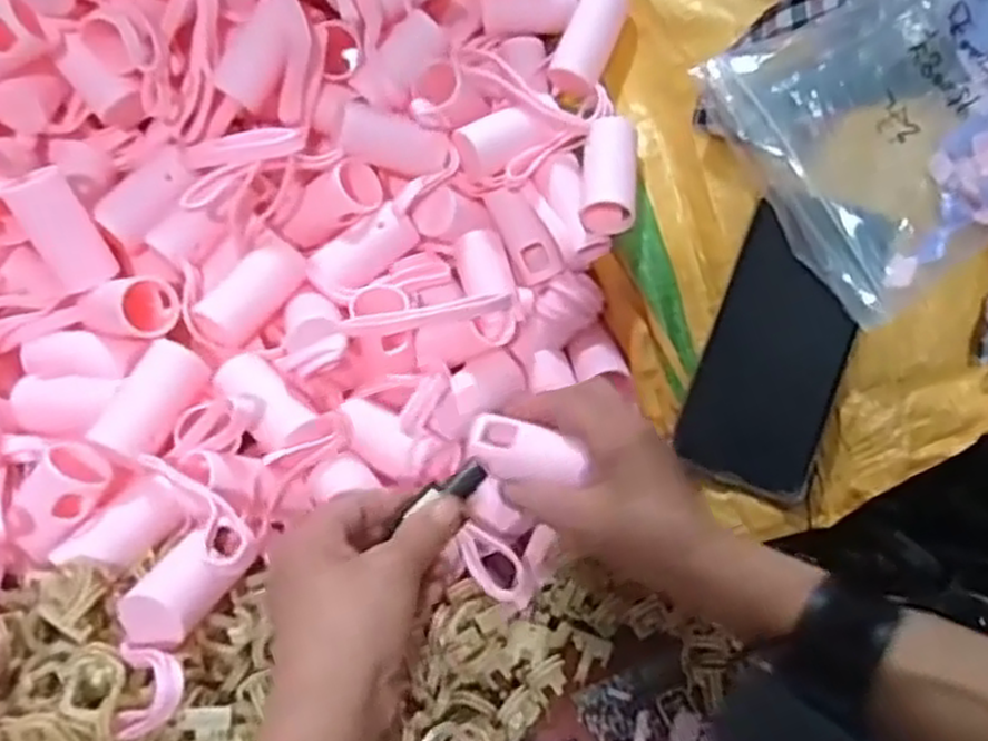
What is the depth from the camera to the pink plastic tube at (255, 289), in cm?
47.0
